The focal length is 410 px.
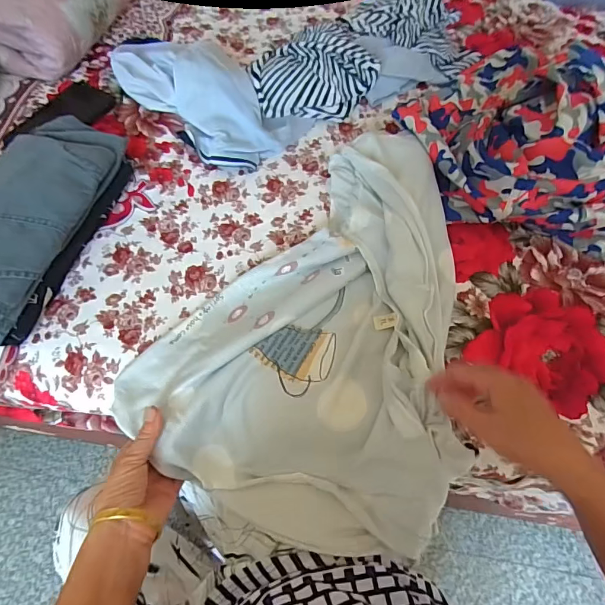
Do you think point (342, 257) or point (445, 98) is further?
point (445, 98)

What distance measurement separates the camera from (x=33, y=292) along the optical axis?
0.464 m

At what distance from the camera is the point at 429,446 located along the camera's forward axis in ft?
1.323

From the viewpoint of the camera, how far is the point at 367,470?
424mm

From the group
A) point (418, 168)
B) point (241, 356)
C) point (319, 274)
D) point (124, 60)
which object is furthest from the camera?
point (124, 60)

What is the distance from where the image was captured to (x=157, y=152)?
24.32 inches

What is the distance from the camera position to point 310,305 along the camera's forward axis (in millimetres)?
487

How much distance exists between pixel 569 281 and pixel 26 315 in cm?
66.8

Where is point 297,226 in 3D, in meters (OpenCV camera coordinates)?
(-0.007, -0.104, 0.557)

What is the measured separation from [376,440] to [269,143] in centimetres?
44.5

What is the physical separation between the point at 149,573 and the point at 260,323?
0.301m

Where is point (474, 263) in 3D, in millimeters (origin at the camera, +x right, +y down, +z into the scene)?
(227, -52, 540)

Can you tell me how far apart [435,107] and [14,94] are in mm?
681

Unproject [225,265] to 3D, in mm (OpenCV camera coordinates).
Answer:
(-100, -48, 526)

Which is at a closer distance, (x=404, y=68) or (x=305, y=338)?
(x=305, y=338)

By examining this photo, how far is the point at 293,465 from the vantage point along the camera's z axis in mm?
441

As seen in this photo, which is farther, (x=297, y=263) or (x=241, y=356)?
(x=297, y=263)

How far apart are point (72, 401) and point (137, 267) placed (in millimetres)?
175

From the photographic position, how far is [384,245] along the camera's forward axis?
1.658 feet

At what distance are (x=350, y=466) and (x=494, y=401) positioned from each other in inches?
6.84

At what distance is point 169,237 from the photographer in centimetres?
54.5

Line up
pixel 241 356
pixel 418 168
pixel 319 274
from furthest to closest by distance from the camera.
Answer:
pixel 418 168, pixel 319 274, pixel 241 356

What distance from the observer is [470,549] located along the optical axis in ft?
2.641
